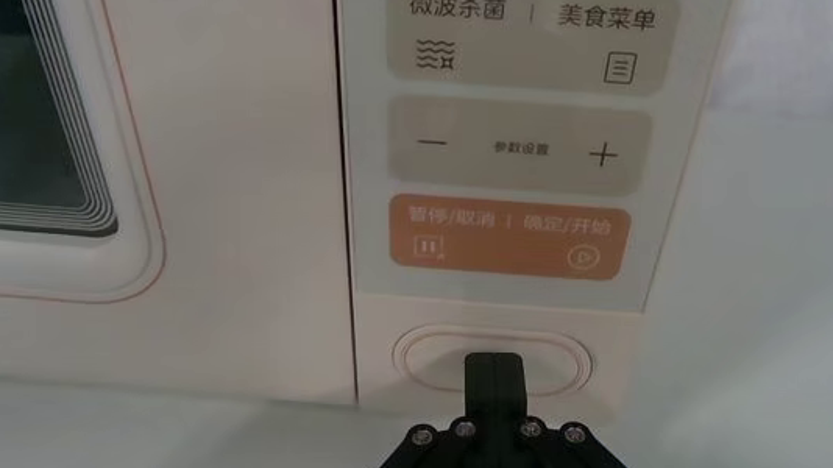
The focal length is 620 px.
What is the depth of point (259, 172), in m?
0.15
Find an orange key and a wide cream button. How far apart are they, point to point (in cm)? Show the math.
Orange key: pixel (496, 236), depth ≈ 15.3 cm
Wide cream button: pixel (432, 356), depth ≈ 17.8 cm
Offset across the image ≈ 4.2 cm
Depth offset = 17.8 − 15.3 = 2.5 cm
Straight-line distance = √(offset across the image² + depth offset²) = √(4.2² + 2.5²) = 4.9 cm
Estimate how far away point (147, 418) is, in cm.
20.2
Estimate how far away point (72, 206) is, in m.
0.16
